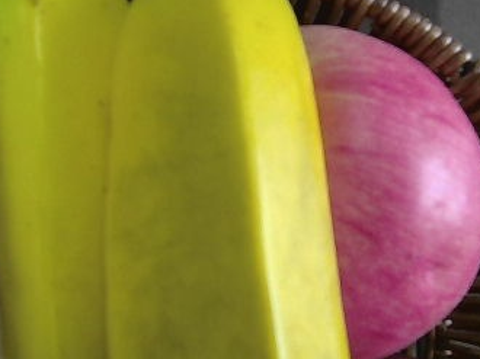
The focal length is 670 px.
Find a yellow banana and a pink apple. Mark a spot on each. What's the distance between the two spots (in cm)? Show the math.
Yellow banana: at (53, 10), depth ≈ 12.3 cm
Pink apple: at (405, 153), depth ≈ 14.0 cm
Offset across the image ≈ 7.2 cm
Depth offset = 14.0 - 12.3 = 1.7 cm
Distance = sqrt(offset across the image^2 + depth offset^2) = sqrt(7.2^2 + 1.7^2) = 7.4 cm
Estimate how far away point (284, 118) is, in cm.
11.2
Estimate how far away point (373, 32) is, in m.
0.19
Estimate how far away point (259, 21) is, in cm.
11.5
